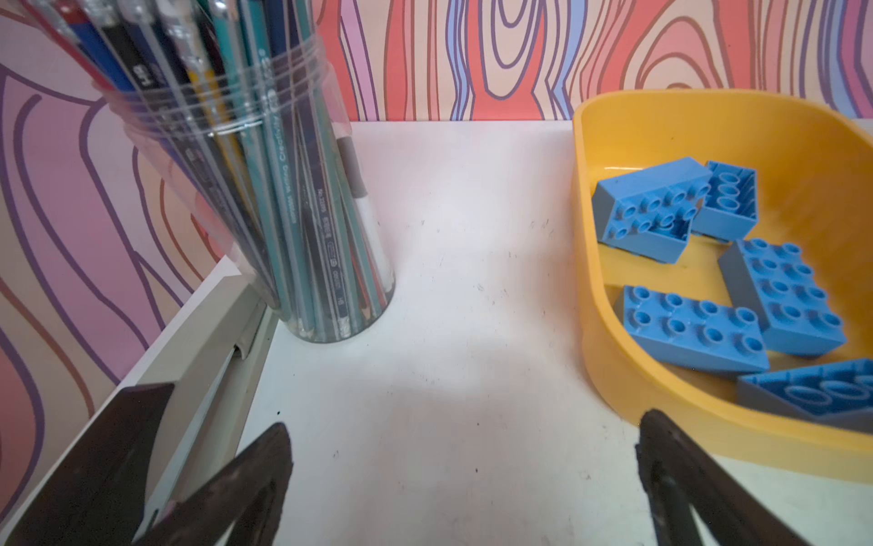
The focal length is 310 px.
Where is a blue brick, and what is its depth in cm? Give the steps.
Pixel: (704, 336)
Edge pixels: (685, 367), (699, 301)
Span in the image = √((699 - 685)² + (367 - 301)²) = 67 px
Physical span ≈ 3.5 cm
Depth = focal length · physical span / span in the image = 310 · 3.5 / 67 = 16.2 cm
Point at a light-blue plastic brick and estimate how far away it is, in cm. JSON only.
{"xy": [725, 219], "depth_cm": 20.9}
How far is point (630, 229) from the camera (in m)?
0.201
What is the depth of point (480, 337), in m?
0.196
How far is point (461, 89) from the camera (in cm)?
40.1
